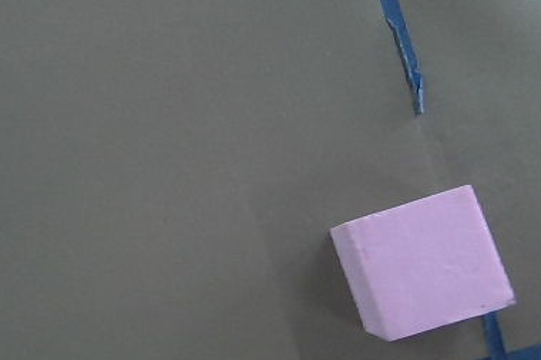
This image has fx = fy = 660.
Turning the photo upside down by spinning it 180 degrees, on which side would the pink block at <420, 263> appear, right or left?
Left
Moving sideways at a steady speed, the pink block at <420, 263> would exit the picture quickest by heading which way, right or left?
Right
